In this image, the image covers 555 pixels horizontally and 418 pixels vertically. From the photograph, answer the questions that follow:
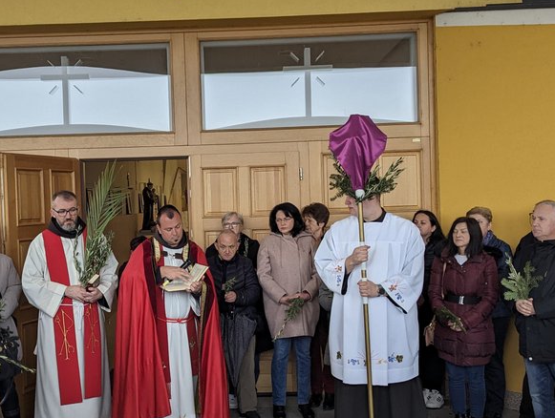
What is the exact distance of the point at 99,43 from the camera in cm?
617

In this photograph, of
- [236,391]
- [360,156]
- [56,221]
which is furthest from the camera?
[236,391]

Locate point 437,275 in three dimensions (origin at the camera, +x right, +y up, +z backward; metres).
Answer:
(1.19, -0.49, -5.22)

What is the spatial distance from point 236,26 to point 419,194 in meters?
2.25

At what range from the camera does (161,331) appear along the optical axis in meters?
4.79

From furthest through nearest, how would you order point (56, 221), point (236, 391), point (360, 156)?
point (236, 391), point (56, 221), point (360, 156)

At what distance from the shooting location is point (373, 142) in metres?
4.06

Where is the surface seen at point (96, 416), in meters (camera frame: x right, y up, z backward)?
(-1.30, -1.49, -4.85)

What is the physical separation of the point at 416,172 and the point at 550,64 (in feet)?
4.63

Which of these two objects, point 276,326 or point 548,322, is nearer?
point 548,322

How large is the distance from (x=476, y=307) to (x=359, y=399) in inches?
52.2

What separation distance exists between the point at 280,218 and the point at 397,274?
1.68 m

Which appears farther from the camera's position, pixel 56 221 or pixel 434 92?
pixel 434 92

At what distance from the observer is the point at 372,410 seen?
4032 mm

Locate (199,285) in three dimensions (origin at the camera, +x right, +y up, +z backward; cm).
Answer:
(-55, -54, -481)

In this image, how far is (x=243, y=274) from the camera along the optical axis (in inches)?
222

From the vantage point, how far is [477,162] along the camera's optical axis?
19.8 ft

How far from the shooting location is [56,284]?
15.7 feet

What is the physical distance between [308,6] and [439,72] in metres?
1.28

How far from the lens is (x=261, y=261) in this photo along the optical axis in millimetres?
5758

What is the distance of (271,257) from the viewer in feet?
18.9

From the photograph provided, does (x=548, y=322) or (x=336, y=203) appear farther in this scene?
(x=336, y=203)

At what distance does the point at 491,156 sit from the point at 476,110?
1.39ft
